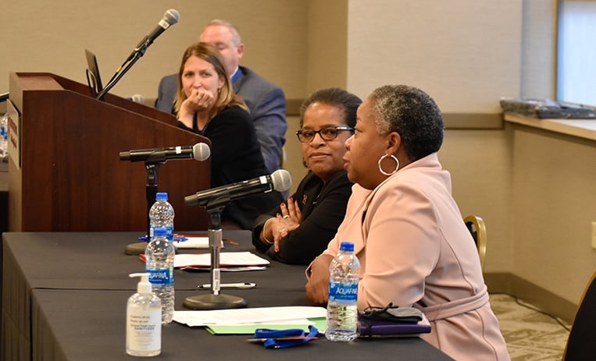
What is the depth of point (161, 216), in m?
5.723
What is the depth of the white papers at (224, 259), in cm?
595.7
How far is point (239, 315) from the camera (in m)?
4.414
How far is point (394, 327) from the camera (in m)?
4.059
